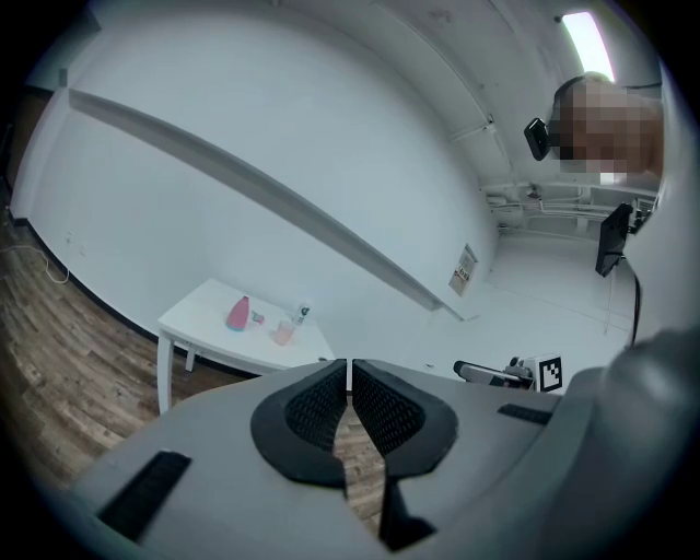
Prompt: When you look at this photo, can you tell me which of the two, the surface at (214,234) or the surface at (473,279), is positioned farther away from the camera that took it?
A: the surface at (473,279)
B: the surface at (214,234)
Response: A

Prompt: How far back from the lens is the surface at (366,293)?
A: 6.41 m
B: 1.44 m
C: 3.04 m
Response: B

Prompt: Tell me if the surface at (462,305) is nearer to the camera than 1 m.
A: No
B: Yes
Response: A

